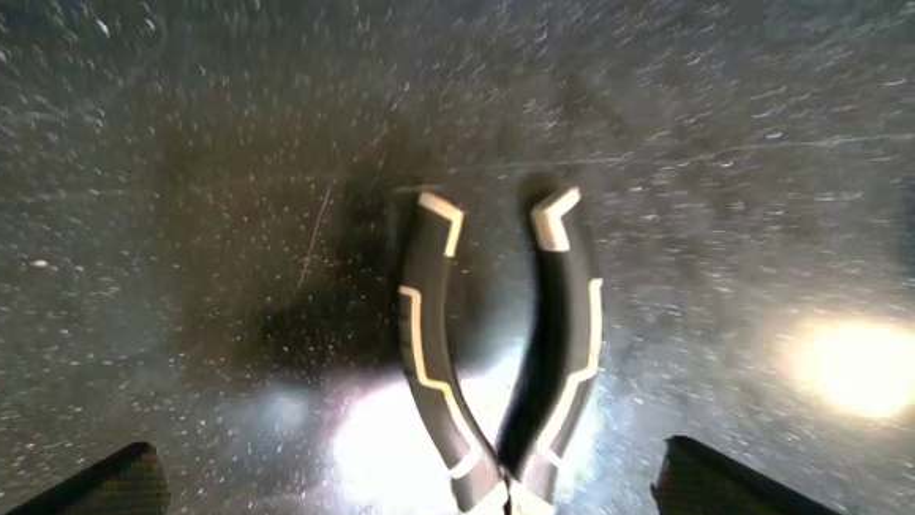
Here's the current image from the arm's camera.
from the fingertips, is the pliers at (429, 348) under 0.03 metres away

Nope

